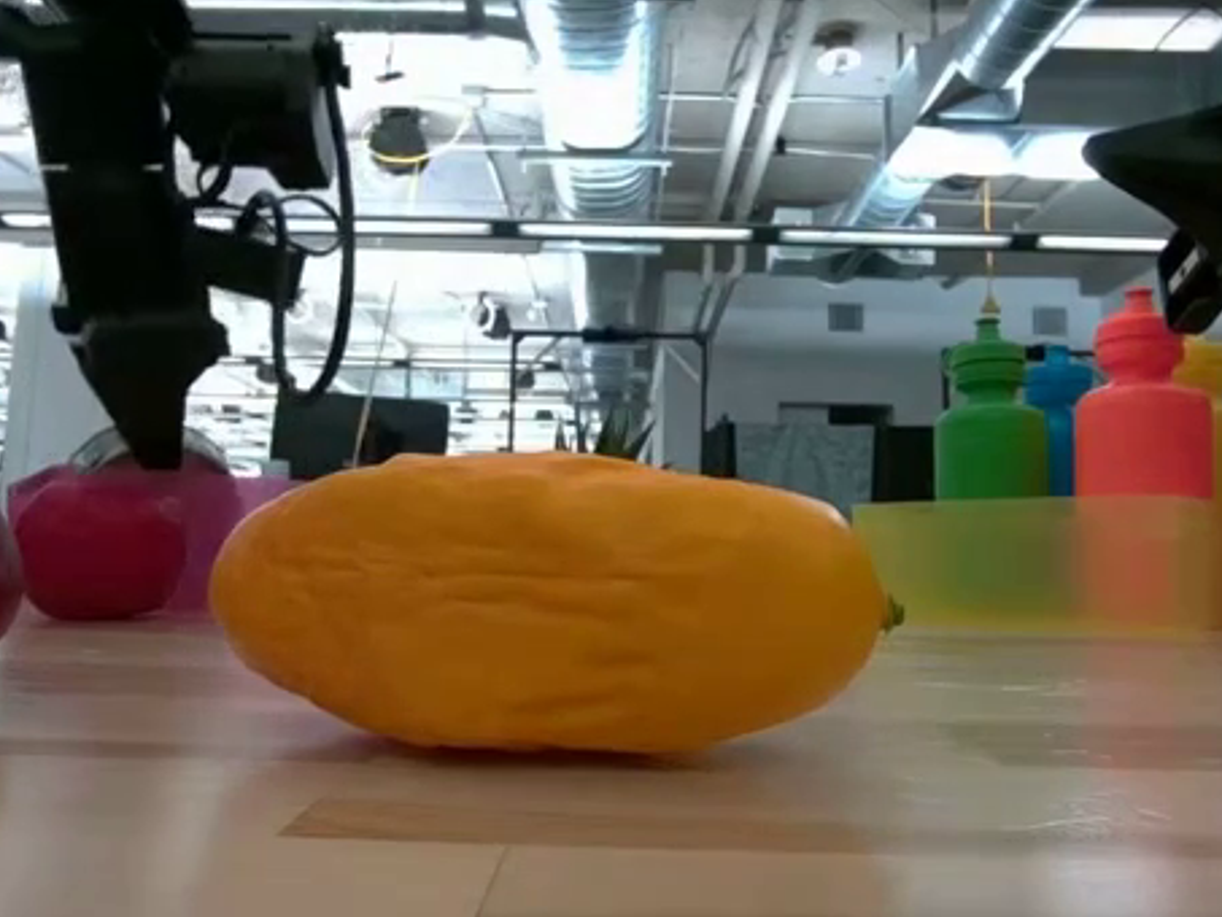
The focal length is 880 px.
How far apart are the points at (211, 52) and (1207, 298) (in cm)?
48.6
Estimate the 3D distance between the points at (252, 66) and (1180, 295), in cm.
47.8
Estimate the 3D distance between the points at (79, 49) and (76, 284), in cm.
10.2
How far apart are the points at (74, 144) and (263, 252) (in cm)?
9.0
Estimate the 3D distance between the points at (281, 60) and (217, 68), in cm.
2.8
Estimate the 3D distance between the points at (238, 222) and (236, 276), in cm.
5.5
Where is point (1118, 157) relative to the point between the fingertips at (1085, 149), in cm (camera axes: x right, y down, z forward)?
0.9, 0.8, -1.1
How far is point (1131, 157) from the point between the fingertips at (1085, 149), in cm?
2.1
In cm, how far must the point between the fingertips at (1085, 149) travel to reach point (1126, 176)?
2.2
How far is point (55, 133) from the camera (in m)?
0.39
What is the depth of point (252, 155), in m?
0.41
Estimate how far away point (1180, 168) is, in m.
0.39
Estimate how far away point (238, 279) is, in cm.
44.5
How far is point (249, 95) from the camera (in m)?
0.40
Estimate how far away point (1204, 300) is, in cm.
43.4
